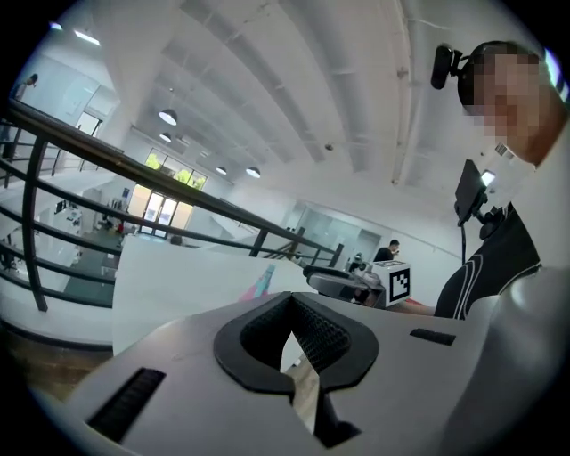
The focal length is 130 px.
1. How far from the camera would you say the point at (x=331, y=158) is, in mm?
I'd estimate 4335 mm.
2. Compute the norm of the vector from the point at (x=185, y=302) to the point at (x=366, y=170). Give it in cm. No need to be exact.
~504 cm
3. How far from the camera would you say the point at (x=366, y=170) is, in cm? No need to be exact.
Roughly 386 cm.
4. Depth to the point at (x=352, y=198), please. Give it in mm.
The depth is 3980 mm.
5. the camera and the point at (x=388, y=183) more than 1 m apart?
Yes.
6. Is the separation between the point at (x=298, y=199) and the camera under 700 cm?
Yes.
